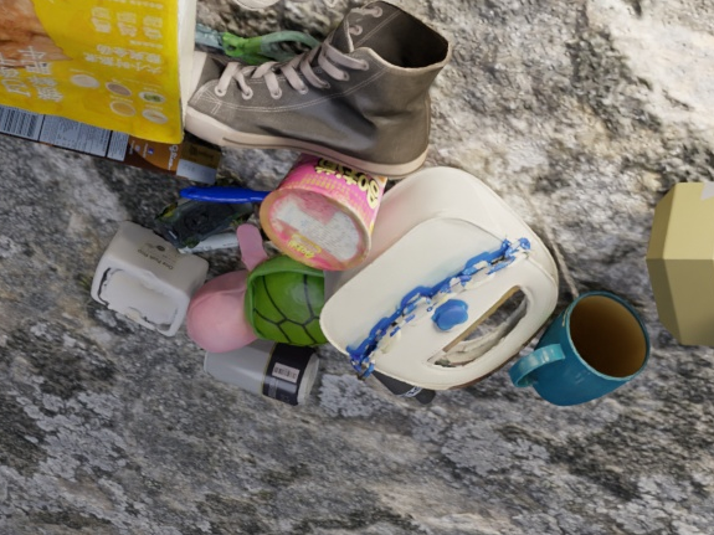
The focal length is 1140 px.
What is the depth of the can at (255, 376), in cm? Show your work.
Edges: (204, 357), (318, 377)
Actual size ~ 12.5 cm
Apparent size = sqrt((318 - 204)**2 + (377 - 357)**2) = 116 px
Distance from the camera = focal length * actual size / apparent size = 1140 * 12.5 / 116 = 122.8 cm
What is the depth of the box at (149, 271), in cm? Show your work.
Edges: (102, 255), (189, 300)
Actual size ~ 10.4 cm
Apparent size = sqrt((189 - 102)**2 + (300 - 255)**2) = 98 px
Distance from the camera = focal length * actual size / apparent size = 1140 * 10.4 / 98 = 121.0 cm
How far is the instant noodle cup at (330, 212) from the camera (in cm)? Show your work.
Edges: (259, 206), (370, 240)
Actual size ~ 9.8 cm
Apparent size = sqrt((370 - 259)**2 + (240 - 206)**2) = 116 px
Distance from the camera = focal length * actual size / apparent size = 1140 * 9.8 / 116 = 96.3 cm
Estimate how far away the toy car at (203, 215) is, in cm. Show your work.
Edges: (152, 229), (253, 190)
Actual size ~ 10.6 cm
Apparent size = sqrt((253 - 152)**2 + (229 - 190)**2) = 108 px
Distance from the camera = focal length * actual size / apparent size = 1140 * 10.6 / 108 = 111.9 cm
